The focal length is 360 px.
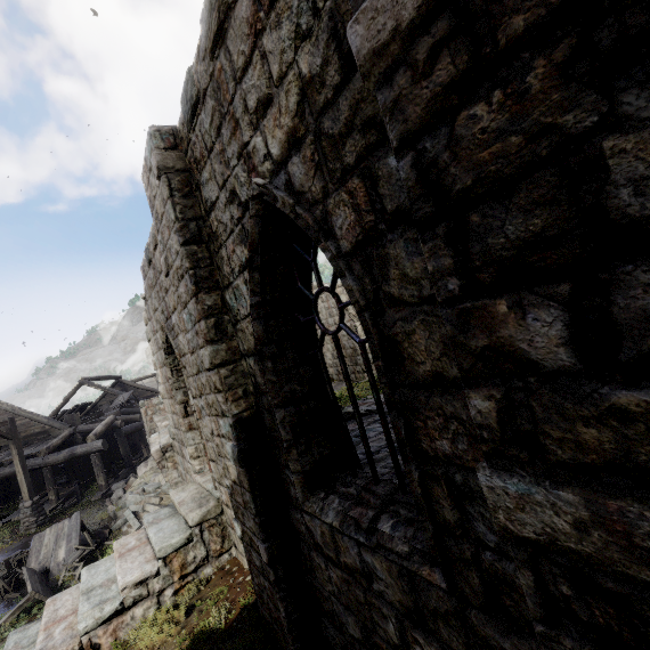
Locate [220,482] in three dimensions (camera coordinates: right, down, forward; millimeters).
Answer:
(-2224, 3349, 7575)

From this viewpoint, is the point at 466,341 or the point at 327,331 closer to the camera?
the point at 466,341

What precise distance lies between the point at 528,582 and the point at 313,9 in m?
3.24

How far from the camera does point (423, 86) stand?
4.60ft

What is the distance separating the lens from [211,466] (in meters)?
7.98

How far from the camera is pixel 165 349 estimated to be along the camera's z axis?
374 inches

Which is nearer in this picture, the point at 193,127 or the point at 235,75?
the point at 235,75

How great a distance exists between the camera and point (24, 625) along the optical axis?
7477 mm

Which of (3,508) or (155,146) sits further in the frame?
(3,508)

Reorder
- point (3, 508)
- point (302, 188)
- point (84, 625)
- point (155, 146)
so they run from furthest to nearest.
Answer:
point (3, 508)
point (84, 625)
point (155, 146)
point (302, 188)

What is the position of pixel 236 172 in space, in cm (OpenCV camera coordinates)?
(-91, -155, 372)

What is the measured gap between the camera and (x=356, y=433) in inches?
377

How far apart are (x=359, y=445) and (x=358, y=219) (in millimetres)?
7132

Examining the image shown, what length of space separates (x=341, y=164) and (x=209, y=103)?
95.1 inches

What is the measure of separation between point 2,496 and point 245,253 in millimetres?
23770

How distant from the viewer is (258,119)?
10.3 ft

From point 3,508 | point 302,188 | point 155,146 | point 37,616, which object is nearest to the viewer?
point 302,188

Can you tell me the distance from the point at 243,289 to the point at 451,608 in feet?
11.3

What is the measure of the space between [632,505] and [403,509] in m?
2.16

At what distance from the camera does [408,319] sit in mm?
2214

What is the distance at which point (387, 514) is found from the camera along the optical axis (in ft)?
10.2

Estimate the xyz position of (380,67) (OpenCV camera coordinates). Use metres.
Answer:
(0.22, -1.05, 1.53)

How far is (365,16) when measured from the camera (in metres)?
1.53
